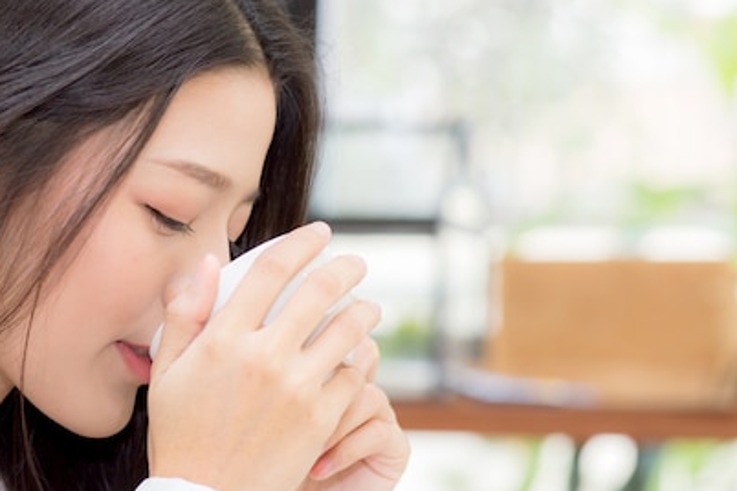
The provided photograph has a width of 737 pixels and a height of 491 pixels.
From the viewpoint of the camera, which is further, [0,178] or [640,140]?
[640,140]

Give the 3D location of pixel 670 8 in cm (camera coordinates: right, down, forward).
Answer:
(54, -43, 293)

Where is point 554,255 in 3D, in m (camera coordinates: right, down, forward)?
(0.30, 0.02, 2.68)

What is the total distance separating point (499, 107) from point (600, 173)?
0.22 metres

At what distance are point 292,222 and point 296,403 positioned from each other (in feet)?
1.00

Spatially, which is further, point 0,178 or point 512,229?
point 512,229

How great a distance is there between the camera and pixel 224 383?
2.84ft

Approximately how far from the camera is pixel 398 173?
9.66ft

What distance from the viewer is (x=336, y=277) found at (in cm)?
92

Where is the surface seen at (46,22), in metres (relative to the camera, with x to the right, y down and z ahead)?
(-0.18, -0.12, 0.91)

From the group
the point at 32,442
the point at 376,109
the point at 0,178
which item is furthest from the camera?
the point at 376,109

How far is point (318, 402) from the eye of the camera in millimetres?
899

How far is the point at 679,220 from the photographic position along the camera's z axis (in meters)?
2.90

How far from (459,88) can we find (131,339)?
6.82 ft

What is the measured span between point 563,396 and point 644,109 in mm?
610

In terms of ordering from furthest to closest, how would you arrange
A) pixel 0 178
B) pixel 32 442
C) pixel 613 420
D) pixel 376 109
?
pixel 376 109
pixel 613 420
pixel 32 442
pixel 0 178

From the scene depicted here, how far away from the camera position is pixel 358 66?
119 inches

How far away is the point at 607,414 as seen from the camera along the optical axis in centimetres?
251

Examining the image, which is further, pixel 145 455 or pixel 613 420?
pixel 613 420

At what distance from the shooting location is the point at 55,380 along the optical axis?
0.95m

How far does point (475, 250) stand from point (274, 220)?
162 centimetres

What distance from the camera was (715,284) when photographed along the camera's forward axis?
2.54 meters

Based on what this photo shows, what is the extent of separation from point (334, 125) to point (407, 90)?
0.64 feet
